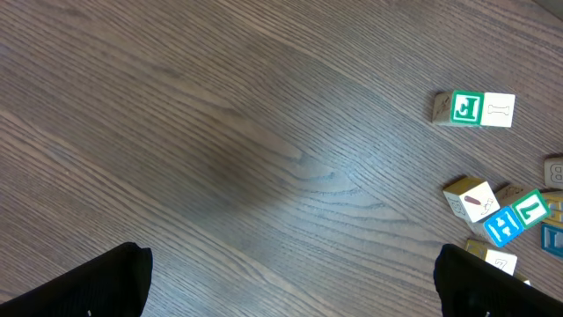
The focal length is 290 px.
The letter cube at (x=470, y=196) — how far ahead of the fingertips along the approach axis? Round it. The letter cube at (x=470, y=196): 16 centimetres.
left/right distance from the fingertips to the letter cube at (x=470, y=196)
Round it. Maybe 18 centimetres to the right.
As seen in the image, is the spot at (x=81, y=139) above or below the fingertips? In the image, the spot at (x=81, y=139) is above the fingertips.
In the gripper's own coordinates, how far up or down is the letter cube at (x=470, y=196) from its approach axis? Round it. The gripper should go 8 centimetres down.
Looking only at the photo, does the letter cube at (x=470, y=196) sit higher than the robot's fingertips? Yes.
